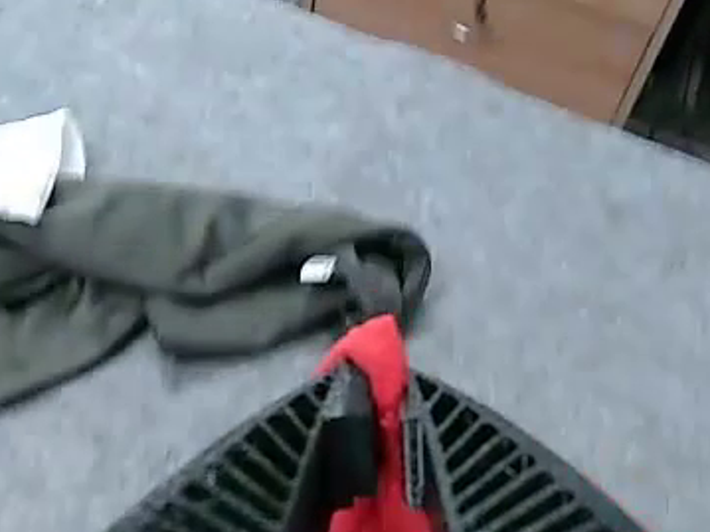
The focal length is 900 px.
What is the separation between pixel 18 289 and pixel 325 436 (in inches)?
14.14

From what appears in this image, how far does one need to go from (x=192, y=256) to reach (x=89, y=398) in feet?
0.271

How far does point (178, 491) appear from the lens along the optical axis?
0.102 meters

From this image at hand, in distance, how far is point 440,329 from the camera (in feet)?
1.496

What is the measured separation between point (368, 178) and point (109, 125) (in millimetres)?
158

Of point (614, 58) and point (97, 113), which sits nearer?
point (97, 113)

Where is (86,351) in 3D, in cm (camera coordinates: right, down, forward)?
(-12.7, 4.0, 43.9)

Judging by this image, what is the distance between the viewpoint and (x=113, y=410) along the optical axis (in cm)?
42.7

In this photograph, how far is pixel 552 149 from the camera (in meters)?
0.543

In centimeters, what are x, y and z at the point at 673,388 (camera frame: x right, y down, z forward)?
(15.7, 6.0, 43.6)

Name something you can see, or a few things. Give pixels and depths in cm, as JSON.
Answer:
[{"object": "red shirt", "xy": [370, 362], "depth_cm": 13.5}]

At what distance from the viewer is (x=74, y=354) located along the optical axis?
43.7 cm

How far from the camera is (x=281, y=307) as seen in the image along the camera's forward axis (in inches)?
17.65

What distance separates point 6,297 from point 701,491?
1.101 feet

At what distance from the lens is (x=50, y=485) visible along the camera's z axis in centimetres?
40.6

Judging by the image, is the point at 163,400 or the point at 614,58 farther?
the point at 614,58

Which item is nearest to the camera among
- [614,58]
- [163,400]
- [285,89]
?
[163,400]

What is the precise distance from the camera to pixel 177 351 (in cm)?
44.6
